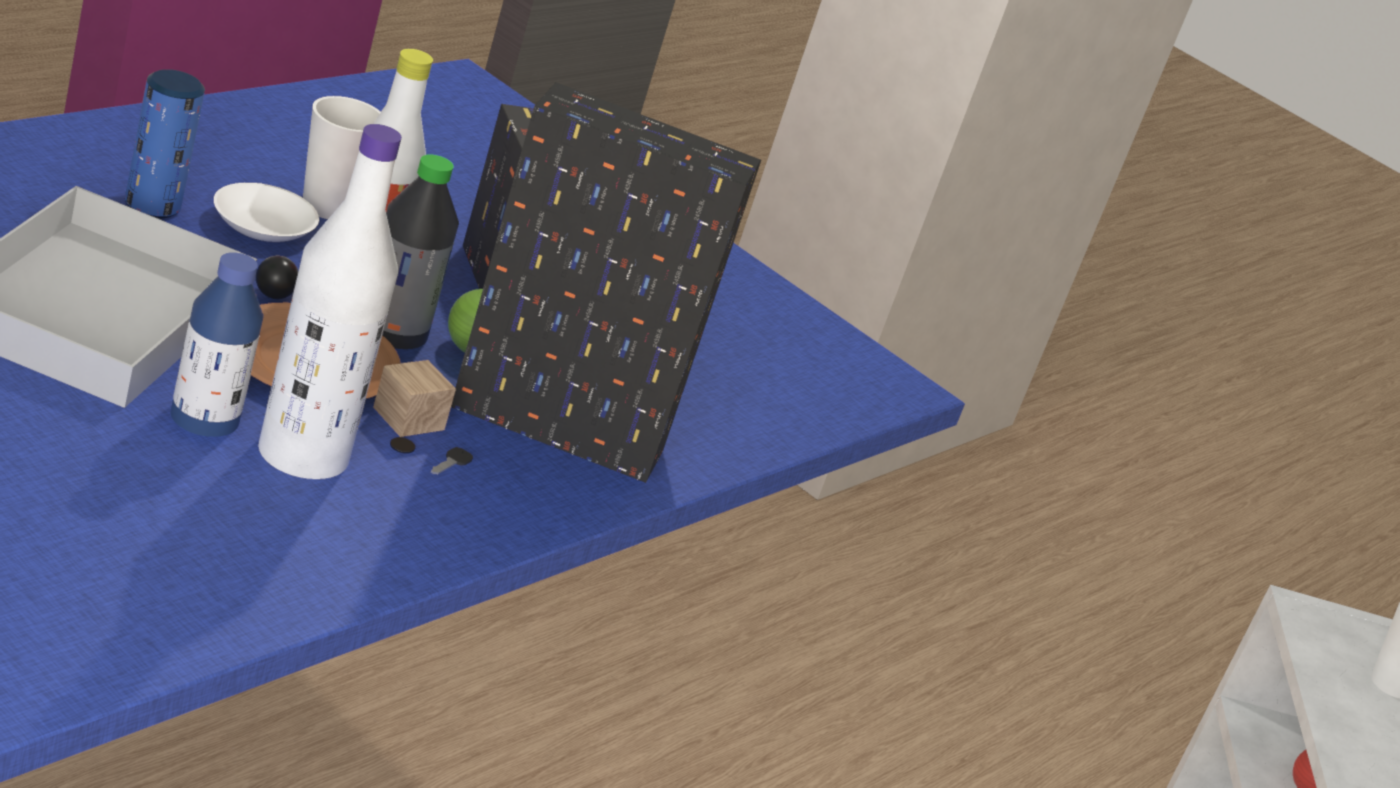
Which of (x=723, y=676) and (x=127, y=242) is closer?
(x=127, y=242)

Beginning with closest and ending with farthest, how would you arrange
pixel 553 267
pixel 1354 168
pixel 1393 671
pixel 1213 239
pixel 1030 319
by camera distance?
1. pixel 553 267
2. pixel 1393 671
3. pixel 1030 319
4. pixel 1213 239
5. pixel 1354 168

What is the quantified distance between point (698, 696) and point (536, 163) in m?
1.54

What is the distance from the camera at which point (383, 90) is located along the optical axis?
2574mm

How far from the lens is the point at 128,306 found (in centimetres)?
203.6

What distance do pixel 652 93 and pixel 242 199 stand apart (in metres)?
2.97

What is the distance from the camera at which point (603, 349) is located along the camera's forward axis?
1.99 m

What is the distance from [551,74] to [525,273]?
200.9 centimetres

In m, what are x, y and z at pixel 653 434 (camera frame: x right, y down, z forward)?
(-0.040, 0.035, 2.018)

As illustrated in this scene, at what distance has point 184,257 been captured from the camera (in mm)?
2112

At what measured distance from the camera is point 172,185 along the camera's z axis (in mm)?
2170

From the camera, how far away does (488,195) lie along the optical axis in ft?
7.38

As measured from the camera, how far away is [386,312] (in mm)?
1853

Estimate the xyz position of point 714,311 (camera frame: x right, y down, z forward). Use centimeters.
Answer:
(1.5, -8.4, 235.6)

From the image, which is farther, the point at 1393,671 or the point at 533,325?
the point at 1393,671

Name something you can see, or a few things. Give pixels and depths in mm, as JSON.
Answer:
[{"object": "coin", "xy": [402, 445], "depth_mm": 1977}, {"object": "key", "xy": [453, 459], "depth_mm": 1980}]

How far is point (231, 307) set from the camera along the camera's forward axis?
6.086ft

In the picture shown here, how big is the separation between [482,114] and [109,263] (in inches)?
24.25
